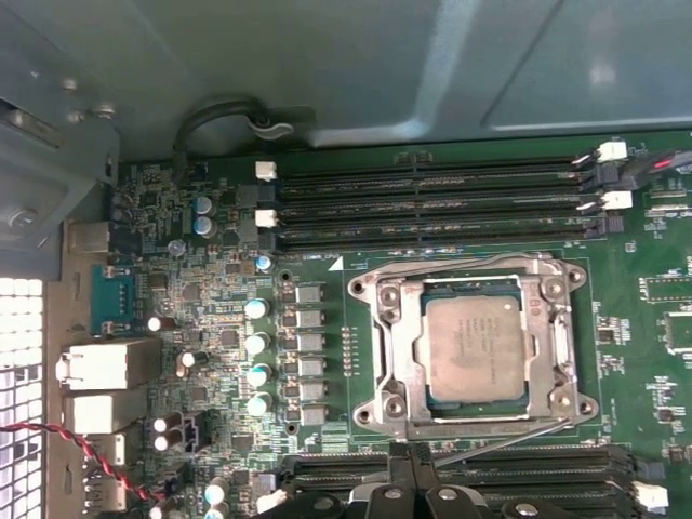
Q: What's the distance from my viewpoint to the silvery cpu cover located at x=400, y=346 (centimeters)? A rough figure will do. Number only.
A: 18
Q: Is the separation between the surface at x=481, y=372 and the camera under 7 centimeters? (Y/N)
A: N
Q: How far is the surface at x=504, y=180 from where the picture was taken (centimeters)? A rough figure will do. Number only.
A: 19
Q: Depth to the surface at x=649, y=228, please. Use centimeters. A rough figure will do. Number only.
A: 19
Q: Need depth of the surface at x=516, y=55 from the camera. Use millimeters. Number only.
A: 130
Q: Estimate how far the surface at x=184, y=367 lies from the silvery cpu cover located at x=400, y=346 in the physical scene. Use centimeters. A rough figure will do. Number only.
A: 9
